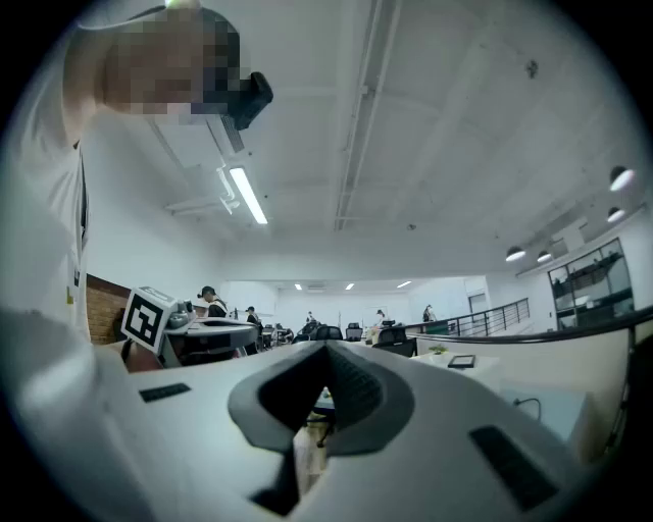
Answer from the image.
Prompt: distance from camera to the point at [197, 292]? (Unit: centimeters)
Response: 252.2 cm.

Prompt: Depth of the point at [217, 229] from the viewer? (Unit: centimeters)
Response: 309.4 cm.

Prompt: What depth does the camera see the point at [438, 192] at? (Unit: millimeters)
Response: 2715 mm.

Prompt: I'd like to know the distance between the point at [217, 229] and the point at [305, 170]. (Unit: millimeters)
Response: 2452 mm.

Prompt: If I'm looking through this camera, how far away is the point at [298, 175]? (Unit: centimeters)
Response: 235.1 cm.

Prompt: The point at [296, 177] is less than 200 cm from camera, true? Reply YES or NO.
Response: NO.

